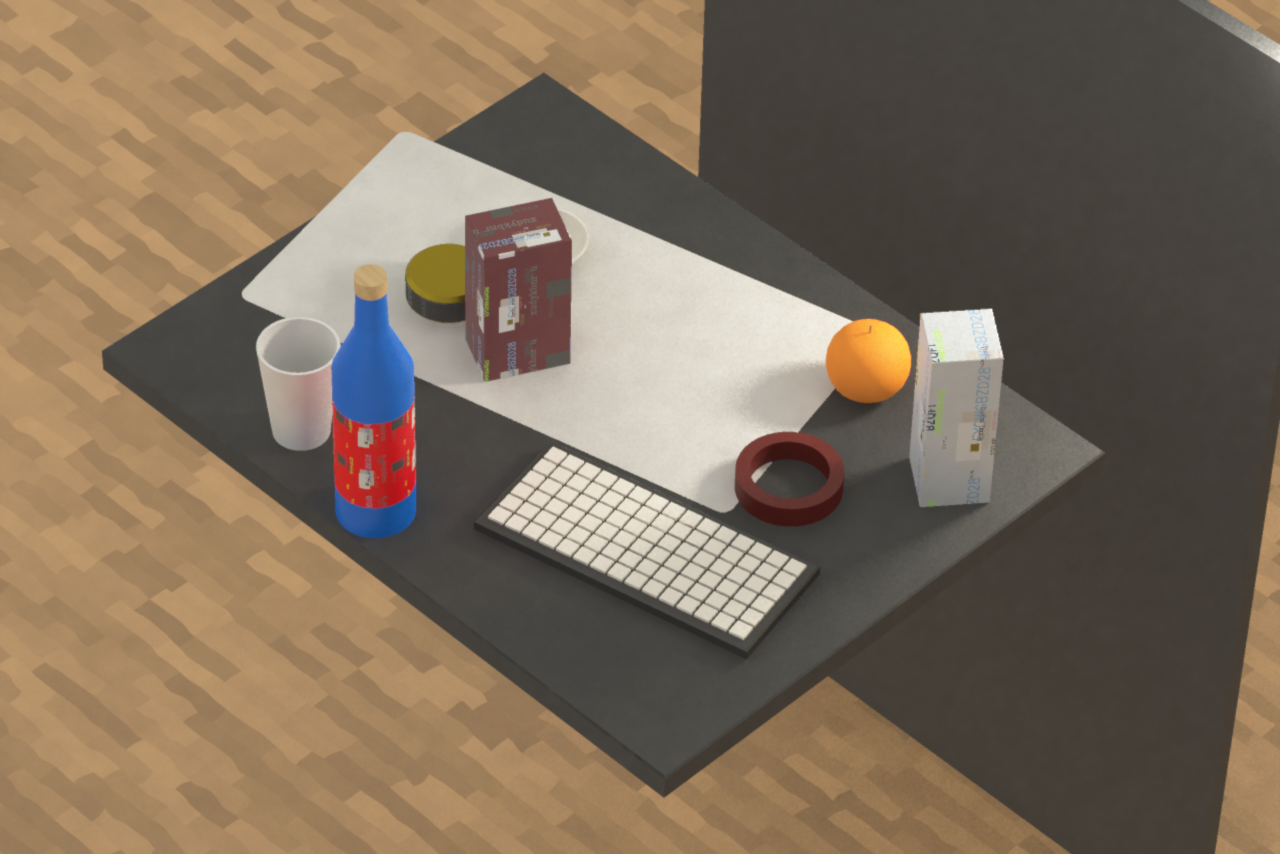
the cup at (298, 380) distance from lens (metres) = 4.85
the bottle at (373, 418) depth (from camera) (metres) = 4.74
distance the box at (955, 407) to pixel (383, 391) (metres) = 0.53
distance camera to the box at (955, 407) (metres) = 4.80
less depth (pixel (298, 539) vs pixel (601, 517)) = pixel (601, 517)
